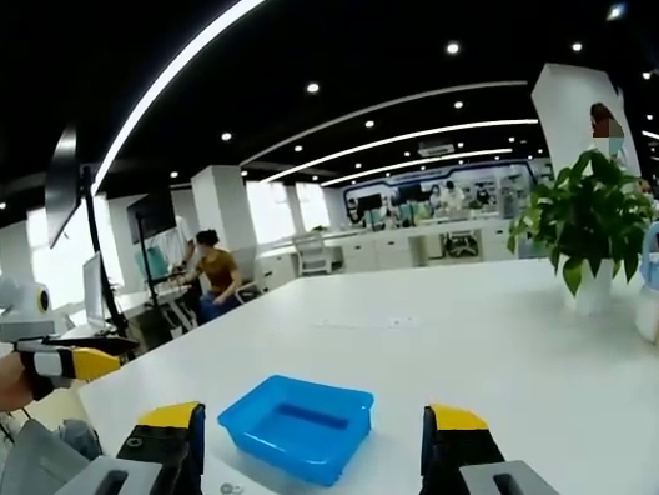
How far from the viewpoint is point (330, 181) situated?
19.040 feet

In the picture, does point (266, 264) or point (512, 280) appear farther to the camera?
point (266, 264)

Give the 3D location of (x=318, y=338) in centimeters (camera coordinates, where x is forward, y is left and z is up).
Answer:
(59.2, 2.4, -21.2)

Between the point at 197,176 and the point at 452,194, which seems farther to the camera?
the point at 452,194

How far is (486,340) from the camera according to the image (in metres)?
0.415

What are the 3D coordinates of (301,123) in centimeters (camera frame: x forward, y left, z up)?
(375.1, 40.1, 193.5)

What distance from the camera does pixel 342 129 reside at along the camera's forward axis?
438.6 centimetres

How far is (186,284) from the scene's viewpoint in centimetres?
231.7

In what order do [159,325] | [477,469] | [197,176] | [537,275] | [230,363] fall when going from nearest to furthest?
1. [477,469]
2. [230,363]
3. [537,275]
4. [159,325]
5. [197,176]

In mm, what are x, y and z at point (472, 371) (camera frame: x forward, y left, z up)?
(338, -230, -186)

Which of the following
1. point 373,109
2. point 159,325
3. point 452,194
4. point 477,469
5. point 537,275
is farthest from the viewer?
point 452,194

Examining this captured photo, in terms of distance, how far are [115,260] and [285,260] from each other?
9.831ft

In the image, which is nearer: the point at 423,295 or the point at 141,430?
the point at 141,430

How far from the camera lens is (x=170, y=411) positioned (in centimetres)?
10.6

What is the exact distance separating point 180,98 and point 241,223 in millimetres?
2629

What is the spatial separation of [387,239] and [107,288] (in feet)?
8.381

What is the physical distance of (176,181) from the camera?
14.409ft

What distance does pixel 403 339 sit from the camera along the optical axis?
1.663 ft

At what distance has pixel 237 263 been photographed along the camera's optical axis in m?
2.431

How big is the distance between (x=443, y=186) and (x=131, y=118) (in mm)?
5697

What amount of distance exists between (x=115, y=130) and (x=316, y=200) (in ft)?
13.872

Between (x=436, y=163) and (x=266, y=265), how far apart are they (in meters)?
4.423

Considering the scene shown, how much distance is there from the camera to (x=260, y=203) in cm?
530.8
